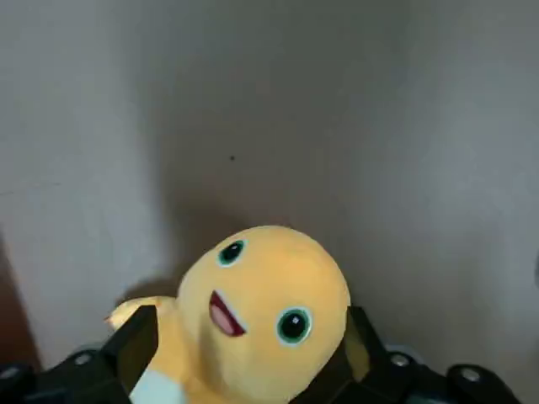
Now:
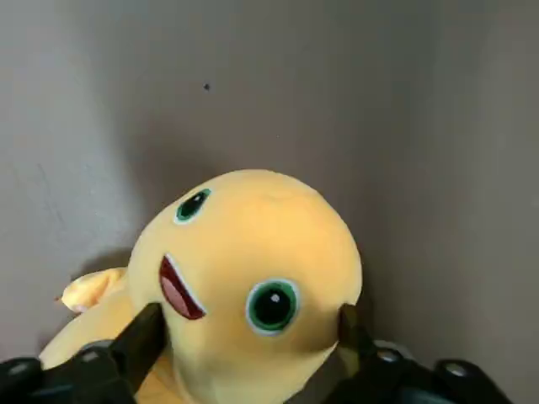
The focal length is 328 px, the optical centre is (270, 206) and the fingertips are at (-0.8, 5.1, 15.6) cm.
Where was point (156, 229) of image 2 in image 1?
[202, 269]
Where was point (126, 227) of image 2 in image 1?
[164, 261]
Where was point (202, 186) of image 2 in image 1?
[235, 237]
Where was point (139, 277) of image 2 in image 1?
[190, 305]
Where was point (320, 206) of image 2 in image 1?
[323, 256]
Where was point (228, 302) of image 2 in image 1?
[262, 323]
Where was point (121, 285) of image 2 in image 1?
[164, 309]
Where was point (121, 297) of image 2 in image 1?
[168, 319]
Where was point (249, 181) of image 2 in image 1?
[275, 236]
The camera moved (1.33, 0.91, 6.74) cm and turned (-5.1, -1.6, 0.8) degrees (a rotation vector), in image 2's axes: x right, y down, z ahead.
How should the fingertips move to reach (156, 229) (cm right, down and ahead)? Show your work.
Match in image 1: (202, 269)
Lens distortion: small
With the camera's turn undone = (202, 269) rotated by (5.1, 1.6, -0.8) degrees = (213, 240)
Parallax in x = 213 - 156 = 57 px
Pixels from centre = 213 - 270 = -57 px
Depth = (focal length · move right - pixels from centre · move ahead) / parallax = (328 · 1.33 - (-57) · 6.74) / 57 = (436.24 - (-384.18)) / 57 = 820.42 / 57 = 14.4 cm
Right of the camera = (x - centre x) · depth / focal length = (156 - 270) · 14.4 / 328 = -5.0 cm
Down from the camera = (y - centre y) · depth / focal length = (229 - 206) · 14.4 / 328 = 1.0 cm
Offset = (right, down, depth) - fingertips = (-5.0, 1.0, 14.4) - (-0.8, 5.1, 15.6) = (-4.2, -4.1, -1.2) cm
Between the fingers? no
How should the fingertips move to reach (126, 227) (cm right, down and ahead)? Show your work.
Match in image 1: (164, 261)
Lens distortion: small
With the camera's turn undone = (164, 261) rotated by (5.1, 1.6, -0.8) degrees = (176, 232)
Parallax in x = 176 - 126 = 50 px
Pixels from centre = 176 - 270 = -94 px
Depth = (focal length · move right - pixels from centre · move ahead) / parallax = (328 · 1.33 - (-94) · 6.74) / 50 = (436.24 - (-633.56)) / 50 = 1069.8 / 50 = 21.4 cm
Right of the camera = (x - centre x) · depth / focal length = (126 - 270) · 21.4 / 328 = -9.4 cm
Down from the camera = (y - centre y) · depth / focal length = (227 - 206) · 21.4 / 328 = 1.4 cm
Offset = (right, down, depth) - fingertips = (-9.4, 1.4, 21.4) - (-0.8, 5.1, 15.6) = (-8.6, -3.7, 5.8) cm
Between the fingers? no
